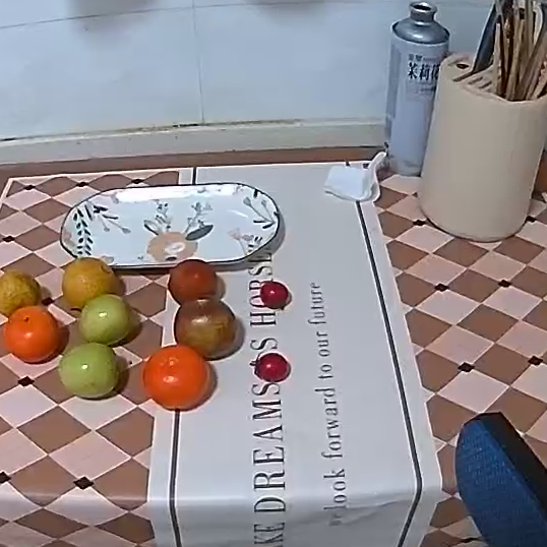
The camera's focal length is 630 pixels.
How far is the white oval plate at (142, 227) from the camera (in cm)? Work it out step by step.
True size ≈ 28.3 cm
Edges: (61, 230), (279, 223)
Apparent size = √((279 - 61)² + (230 - 223)²) = 218 px
Depth = focal length × true size / apparent size = 630 × 28.3 / 218 = 81.8 cm
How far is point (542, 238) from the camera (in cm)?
76.1
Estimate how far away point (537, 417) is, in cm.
56.2
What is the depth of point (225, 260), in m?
0.753
